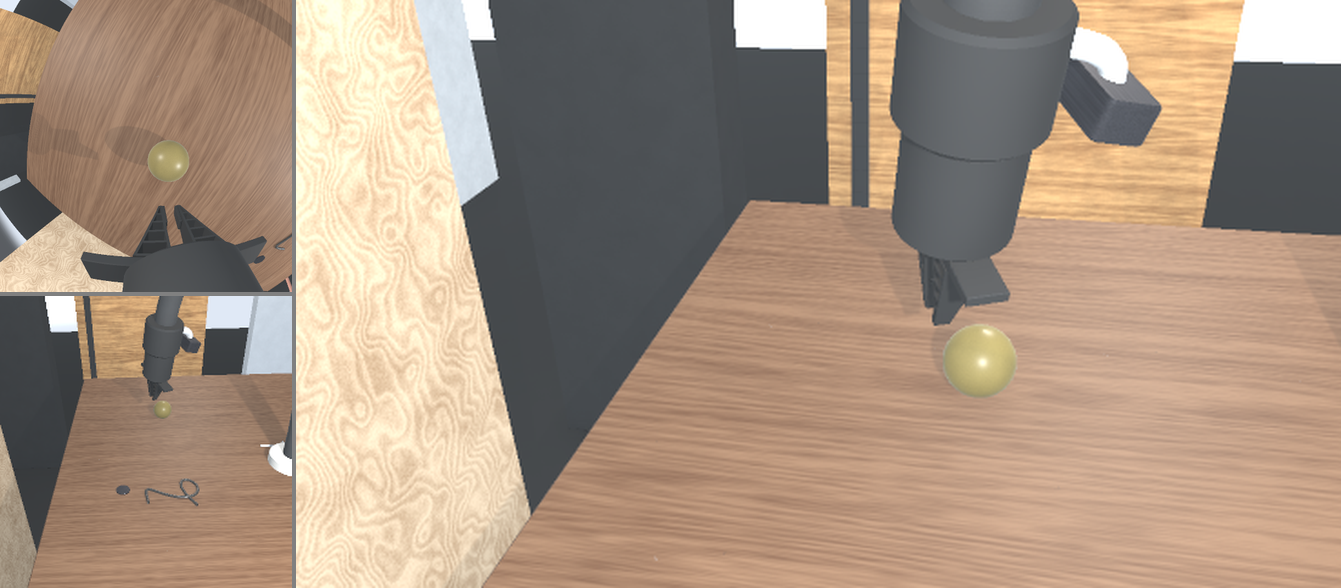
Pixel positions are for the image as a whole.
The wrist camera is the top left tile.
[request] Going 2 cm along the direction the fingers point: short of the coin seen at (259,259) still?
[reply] No
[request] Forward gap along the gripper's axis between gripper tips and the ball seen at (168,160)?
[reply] About 2.1 cm
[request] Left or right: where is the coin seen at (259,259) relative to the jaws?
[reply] Right
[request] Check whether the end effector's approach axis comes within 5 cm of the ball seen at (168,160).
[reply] Yes
